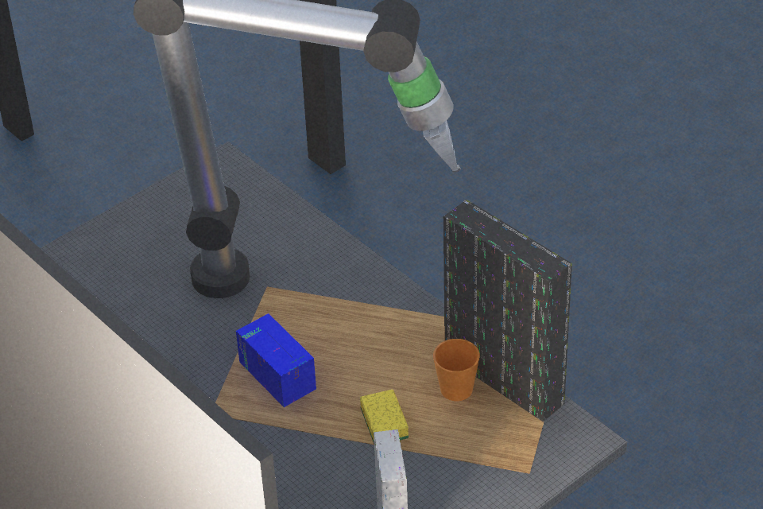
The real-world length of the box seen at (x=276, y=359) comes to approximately 0.15 m.
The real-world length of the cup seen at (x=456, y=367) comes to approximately 0.10 m.
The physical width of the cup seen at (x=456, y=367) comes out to 0.06 m.
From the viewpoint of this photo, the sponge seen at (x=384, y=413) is 3.02 m away.
